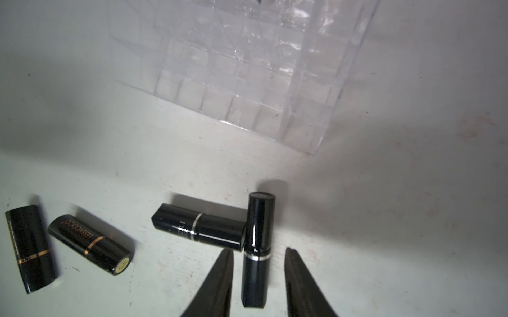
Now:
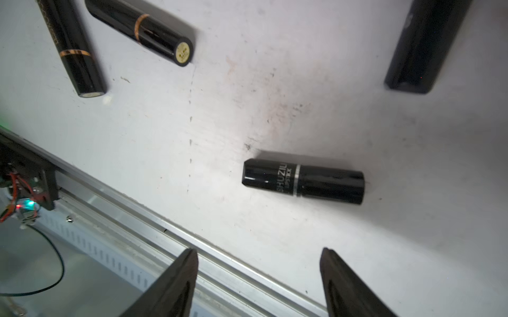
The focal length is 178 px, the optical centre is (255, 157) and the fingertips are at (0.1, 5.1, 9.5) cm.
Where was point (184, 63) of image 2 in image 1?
[122, 270]
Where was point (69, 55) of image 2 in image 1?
[26, 262]
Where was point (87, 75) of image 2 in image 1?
[40, 275]
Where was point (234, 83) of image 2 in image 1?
[164, 279]
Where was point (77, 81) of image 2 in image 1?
[30, 282]
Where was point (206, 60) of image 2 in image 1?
[143, 261]
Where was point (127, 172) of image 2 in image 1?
out of view
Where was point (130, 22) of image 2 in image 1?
[83, 244]
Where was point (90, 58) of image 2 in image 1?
[47, 254]
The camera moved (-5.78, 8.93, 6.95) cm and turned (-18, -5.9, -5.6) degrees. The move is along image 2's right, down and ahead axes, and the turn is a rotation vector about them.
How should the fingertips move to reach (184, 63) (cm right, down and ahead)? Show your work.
Match in image 1: (122, 270)
Lens distortion: small, but non-square pixels can throw off triangulation
Depth by eye ≈ 12.3 cm
Right of the camera ≈ -4.9 cm
Down from the camera ≈ -6.1 cm
From the fingertips = (right, down, depth) − fingertips = (-4.9, -6.1, 12.3) − (0.1, 5.1, 9.5) = (-5.0, -11.2, 2.8) cm
If I closed now, would that point be between the fingertips? no
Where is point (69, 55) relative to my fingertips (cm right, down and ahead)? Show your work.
Match in image 1: (26, 262)
Lens distortion: small, but non-square pixels can throw off triangulation
Depth by eye ≈ 14.4 cm
Right of the camera ≈ -15.1 cm
Down from the camera ≈ -7.7 cm
From the fingertips = (right, down, depth) − fingertips = (-15.1, -7.7, 14.4) − (0.1, 5.1, 9.5) = (-15.2, -12.8, 4.9) cm
If I closed now, would that point be between the fingertips? no
